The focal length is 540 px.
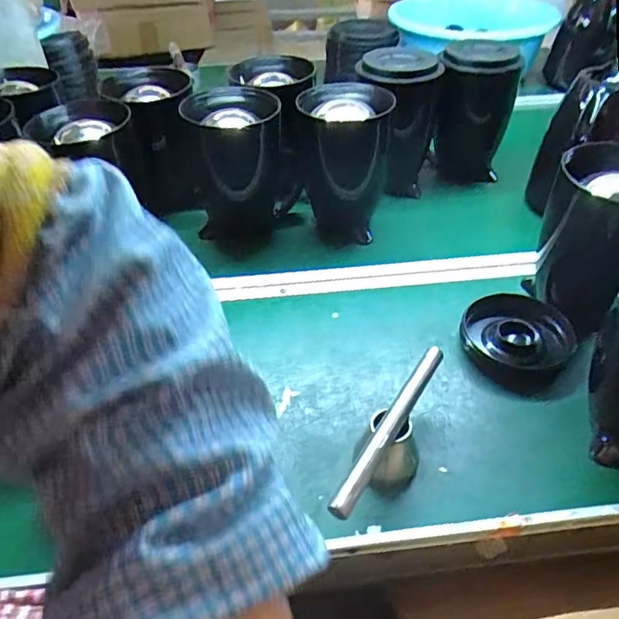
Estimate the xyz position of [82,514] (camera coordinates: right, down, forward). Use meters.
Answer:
(-0.083, 0.075, 0.197)

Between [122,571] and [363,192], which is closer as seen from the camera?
[122,571]

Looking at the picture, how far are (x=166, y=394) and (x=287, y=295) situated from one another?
1.671ft

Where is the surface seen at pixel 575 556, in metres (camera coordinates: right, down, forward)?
(0.306, 0.284, 0.617)

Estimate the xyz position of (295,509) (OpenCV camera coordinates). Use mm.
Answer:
(-6, 82, 219)

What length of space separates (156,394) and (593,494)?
0.46 m

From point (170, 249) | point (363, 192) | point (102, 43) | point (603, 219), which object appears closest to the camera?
point (170, 249)

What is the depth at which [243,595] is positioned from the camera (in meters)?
0.19

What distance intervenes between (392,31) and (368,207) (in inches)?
25.60

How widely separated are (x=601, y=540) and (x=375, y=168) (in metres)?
0.55

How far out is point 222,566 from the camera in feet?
0.62

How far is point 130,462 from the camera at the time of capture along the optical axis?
0.19 m

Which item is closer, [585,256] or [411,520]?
[411,520]

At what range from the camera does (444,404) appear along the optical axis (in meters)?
0.57

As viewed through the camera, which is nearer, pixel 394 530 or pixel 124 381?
pixel 124 381

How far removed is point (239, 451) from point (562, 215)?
1.750 ft

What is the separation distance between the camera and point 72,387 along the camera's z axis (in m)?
0.19

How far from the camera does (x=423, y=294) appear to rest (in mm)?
699

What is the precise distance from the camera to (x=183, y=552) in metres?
0.18

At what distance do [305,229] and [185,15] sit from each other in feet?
3.81

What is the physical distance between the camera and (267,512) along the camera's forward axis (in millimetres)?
209

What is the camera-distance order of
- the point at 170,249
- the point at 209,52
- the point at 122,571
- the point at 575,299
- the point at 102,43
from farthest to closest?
the point at 209,52 > the point at 102,43 > the point at 575,299 > the point at 170,249 > the point at 122,571

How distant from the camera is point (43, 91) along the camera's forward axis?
0.77m
